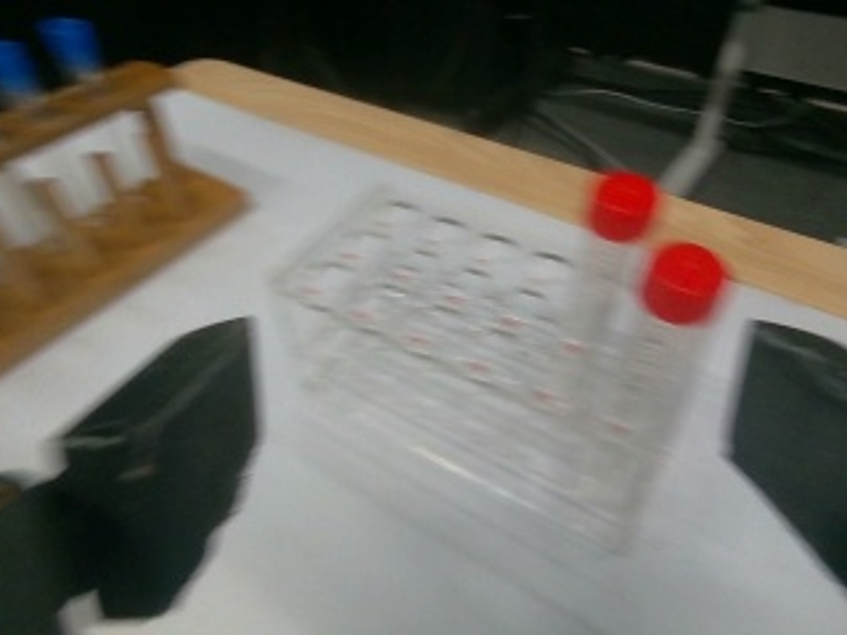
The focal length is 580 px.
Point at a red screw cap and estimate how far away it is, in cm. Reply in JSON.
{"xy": [686, 276], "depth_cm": 13.8}
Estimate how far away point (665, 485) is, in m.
0.236
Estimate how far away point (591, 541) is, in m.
0.220
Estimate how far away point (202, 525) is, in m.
0.073
